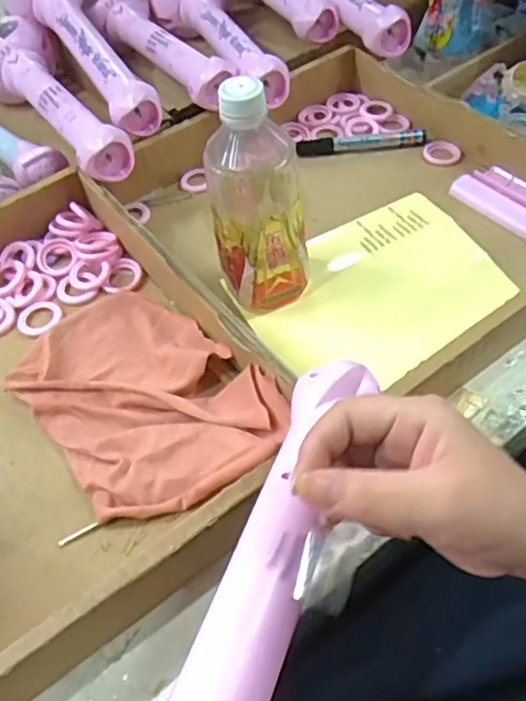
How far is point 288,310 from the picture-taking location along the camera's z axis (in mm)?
516

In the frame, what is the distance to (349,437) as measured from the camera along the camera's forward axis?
10.73 inches

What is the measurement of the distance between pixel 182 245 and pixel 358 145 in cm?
21.9

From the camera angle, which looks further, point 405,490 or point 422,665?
point 422,665

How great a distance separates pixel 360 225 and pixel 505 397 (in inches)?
8.10

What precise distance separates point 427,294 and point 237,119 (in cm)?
22.0

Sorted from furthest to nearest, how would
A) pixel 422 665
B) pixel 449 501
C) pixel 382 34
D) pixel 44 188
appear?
1. pixel 382 34
2. pixel 44 188
3. pixel 422 665
4. pixel 449 501

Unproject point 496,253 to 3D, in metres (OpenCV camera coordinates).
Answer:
(0.203, -0.084, 0.540)

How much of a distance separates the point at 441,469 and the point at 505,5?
672 millimetres

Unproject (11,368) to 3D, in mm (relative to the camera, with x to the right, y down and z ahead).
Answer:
(-198, 14, 493)

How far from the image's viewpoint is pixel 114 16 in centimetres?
72.4

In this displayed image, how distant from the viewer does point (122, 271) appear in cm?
56.0

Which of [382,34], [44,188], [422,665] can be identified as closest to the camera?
[422,665]

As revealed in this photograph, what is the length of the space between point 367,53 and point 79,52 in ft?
1.004

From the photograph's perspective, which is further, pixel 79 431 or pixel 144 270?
pixel 144 270

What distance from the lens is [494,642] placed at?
42.7 centimetres

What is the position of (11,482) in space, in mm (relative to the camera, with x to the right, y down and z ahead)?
(-177, 93, 443)

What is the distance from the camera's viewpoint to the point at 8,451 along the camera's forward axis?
0.459 meters

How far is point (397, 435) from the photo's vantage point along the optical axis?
0.888 feet

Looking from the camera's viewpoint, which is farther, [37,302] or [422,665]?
[37,302]

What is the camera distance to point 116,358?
19.84 inches

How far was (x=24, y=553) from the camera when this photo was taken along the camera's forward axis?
411mm

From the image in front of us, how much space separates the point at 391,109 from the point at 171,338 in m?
0.374
